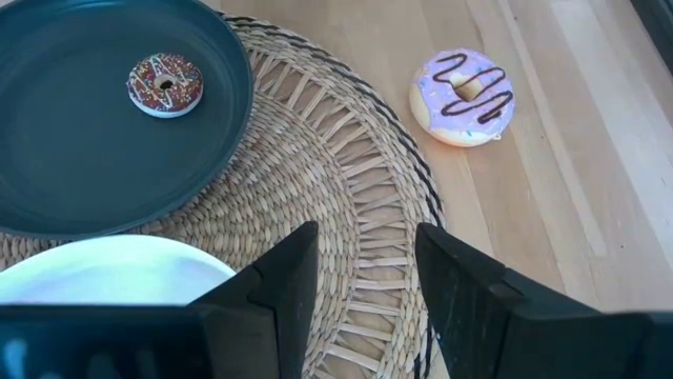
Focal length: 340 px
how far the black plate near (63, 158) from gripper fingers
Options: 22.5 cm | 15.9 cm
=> 22.5 cm
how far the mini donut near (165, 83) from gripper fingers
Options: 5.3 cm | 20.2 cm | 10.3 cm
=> 20.2 cm
